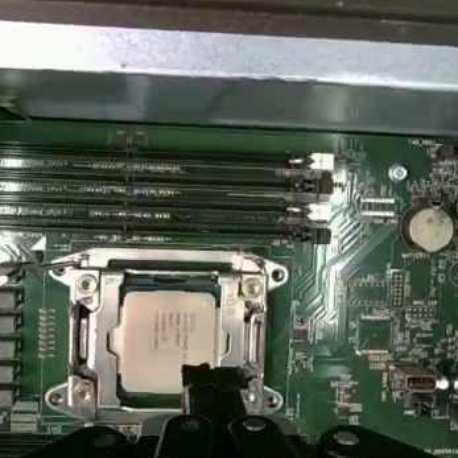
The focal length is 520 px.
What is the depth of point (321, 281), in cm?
23.0
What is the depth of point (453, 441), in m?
0.235
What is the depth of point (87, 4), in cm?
7.4
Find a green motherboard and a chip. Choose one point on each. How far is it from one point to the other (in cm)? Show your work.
Green motherboard: at (371, 223), depth ≈ 23.1 cm
Chip: at (166, 331), depth ≈ 21.7 cm
Difference in the image plane ≈ 10.0 cm
Depth difference = 23.1 - 21.7 = 1.4 cm
Distance = √(difference in the image plane² + depth difference²) = √(10.0² + 1.4²) = 10.1 cm
